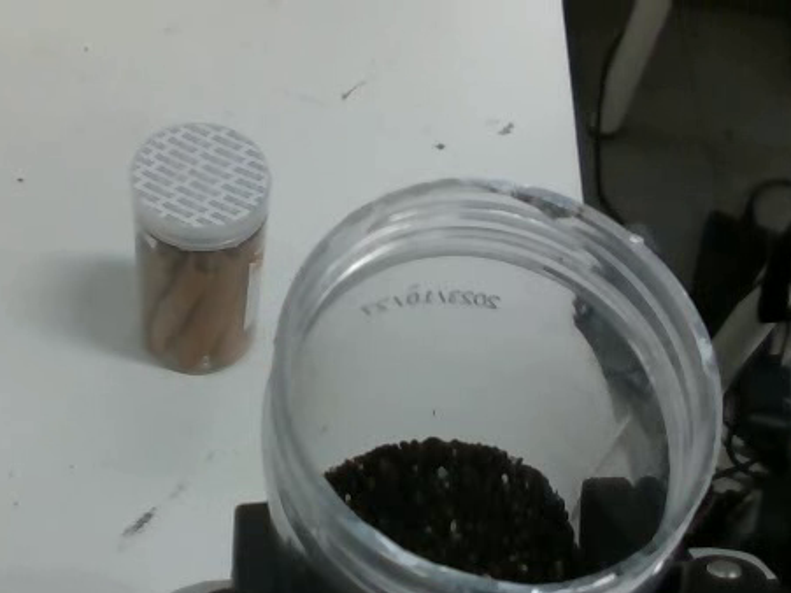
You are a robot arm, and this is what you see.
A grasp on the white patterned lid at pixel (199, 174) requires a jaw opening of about 6.1 centimeters.
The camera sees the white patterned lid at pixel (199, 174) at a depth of 47.8 centimeters.
